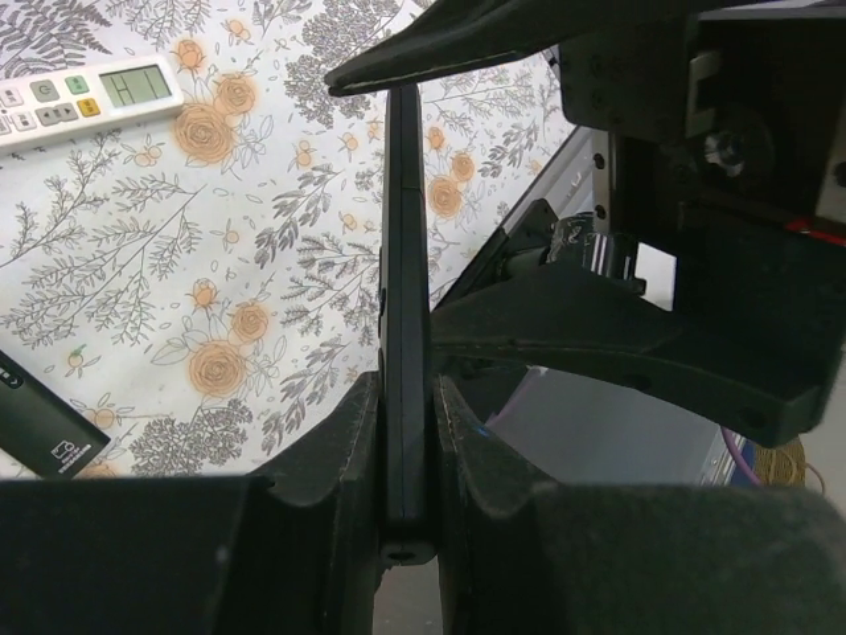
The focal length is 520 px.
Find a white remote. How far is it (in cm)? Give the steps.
Position in the image: (77, 102)
Endpoints: (79, 67), (93, 133)
Span in the image = sqrt((93 - 79)^2 + (133 - 67)^2) = 67 px
Actual span: about 3.9 cm
Depth = focal length * actual span / span in the image = 520 * 3.9 / 67 = 30.3 cm
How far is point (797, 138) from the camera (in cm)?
12.4
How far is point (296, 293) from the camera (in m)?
0.41
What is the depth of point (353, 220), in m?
0.44
